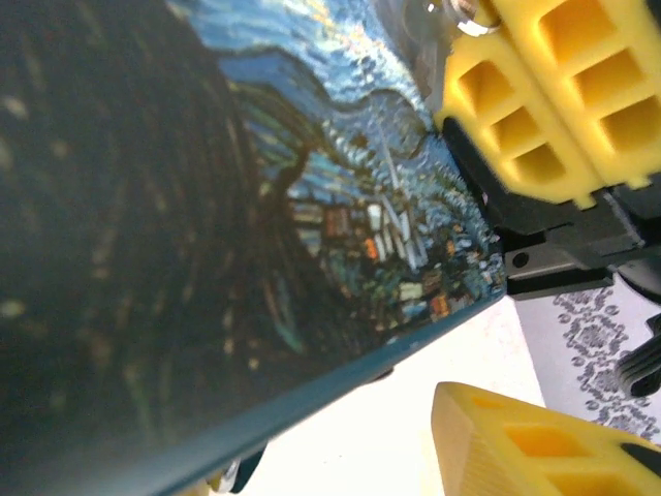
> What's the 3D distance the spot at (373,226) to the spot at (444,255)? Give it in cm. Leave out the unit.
2.7
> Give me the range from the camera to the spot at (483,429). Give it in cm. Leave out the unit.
6.8
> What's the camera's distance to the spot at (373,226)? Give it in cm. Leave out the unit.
6.4
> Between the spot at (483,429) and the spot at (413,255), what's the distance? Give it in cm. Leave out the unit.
3.2
